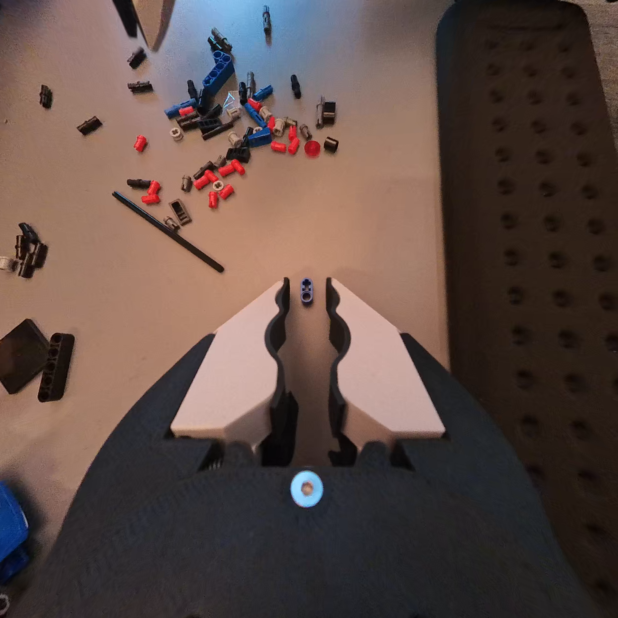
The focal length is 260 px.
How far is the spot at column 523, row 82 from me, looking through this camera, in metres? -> ~0.165 m
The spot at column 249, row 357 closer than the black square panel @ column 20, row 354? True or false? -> true
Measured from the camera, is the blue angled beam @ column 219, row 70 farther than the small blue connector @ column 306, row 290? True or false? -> true
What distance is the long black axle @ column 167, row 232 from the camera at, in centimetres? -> ~16.8 cm
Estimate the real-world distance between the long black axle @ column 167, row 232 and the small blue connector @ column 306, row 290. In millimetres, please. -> ~99 mm
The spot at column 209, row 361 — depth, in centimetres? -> ~8.2 cm
